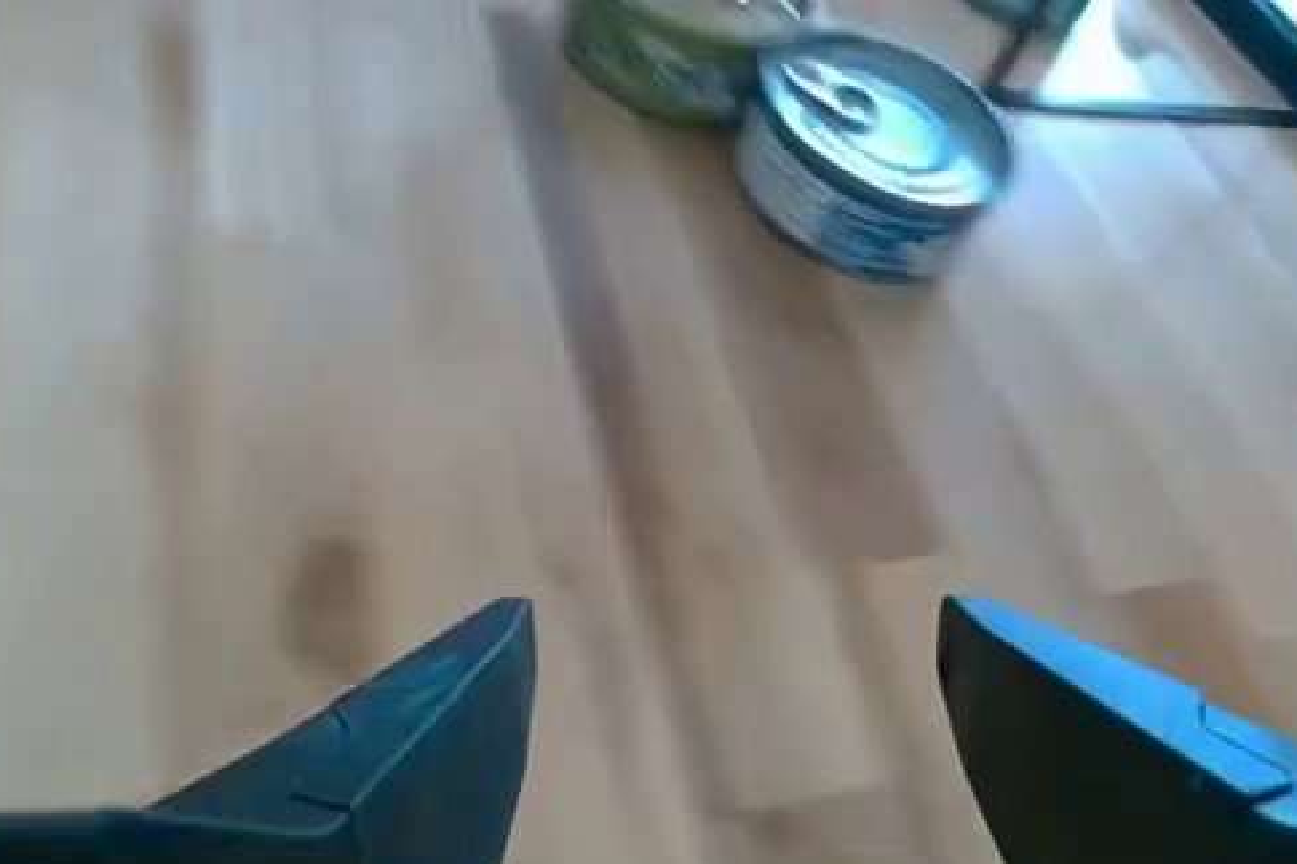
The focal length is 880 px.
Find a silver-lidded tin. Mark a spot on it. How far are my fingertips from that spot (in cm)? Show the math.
Where the fingertips would meet: pixel (753, 633), depth ≈ 10.9 cm
Silver-lidded tin: pixel (873, 143), depth ≈ 26.5 cm
Ahead = object depth - fingertip depth = 26.5 - 10.9 = 15.6 cm
Right of the fingertips ≈ 5.2 cm
Down from the fingertips ≈ -12.3 cm
Straight-line distance = √(ahead² + right² + down²) = √(15.6² + 5.2² + (-12.3)²) = 20.5 cm
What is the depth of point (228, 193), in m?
0.227
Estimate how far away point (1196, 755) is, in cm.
6.6
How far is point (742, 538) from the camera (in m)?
0.213
